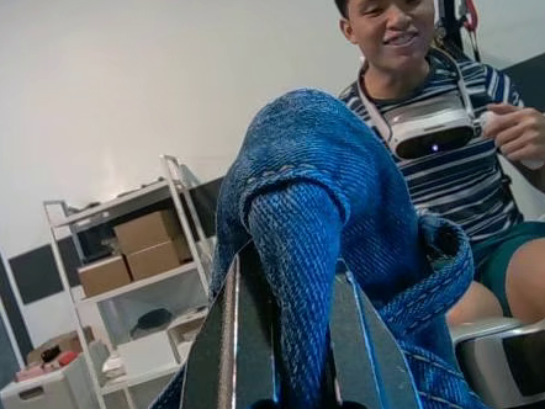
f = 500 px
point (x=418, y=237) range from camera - 136 mm
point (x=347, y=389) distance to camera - 68 mm
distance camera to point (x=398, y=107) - 953 mm
